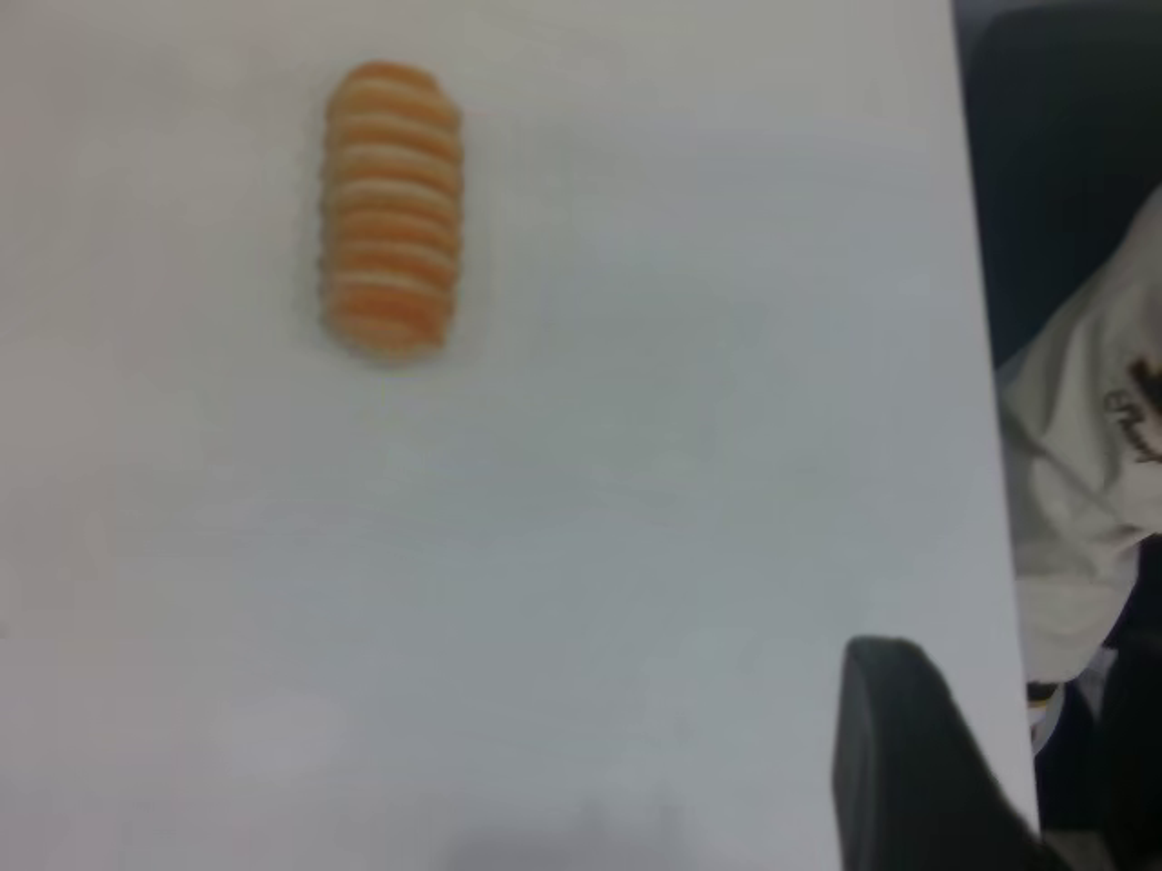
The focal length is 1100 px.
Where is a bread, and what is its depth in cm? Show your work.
Position in the image: (393, 180)
Edges: (324, 211), (462, 211)
Apparent size = 462 − 324 = 138 px
Real size ≈ 6.1 cm
Depth = focal length × real size ÷ apparent size = 1100 × 6.1 ÷ 138 = 48.6 cm
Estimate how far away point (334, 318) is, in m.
0.48
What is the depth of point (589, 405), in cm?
51.5
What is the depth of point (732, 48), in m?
0.60
